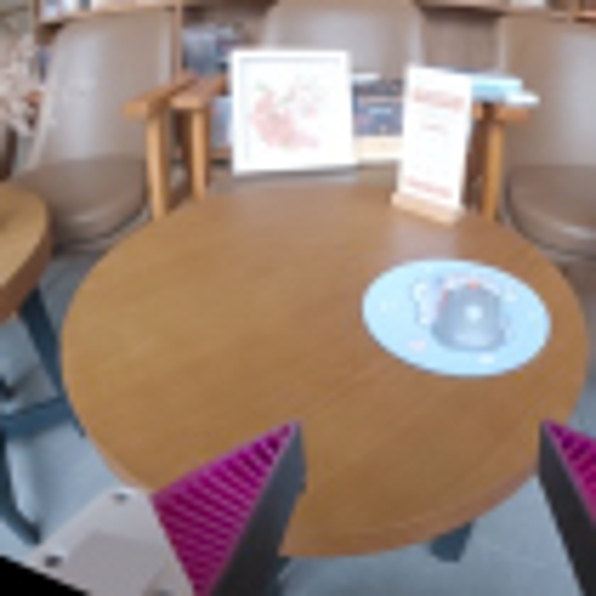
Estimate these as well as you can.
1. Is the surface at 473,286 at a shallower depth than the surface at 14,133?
yes
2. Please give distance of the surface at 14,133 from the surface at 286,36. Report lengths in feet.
3.2 feet
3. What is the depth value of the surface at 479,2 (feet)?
5.7 feet
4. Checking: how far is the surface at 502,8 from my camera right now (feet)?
5.8 feet
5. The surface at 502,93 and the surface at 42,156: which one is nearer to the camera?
the surface at 502,93
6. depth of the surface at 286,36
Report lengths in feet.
3.9 feet
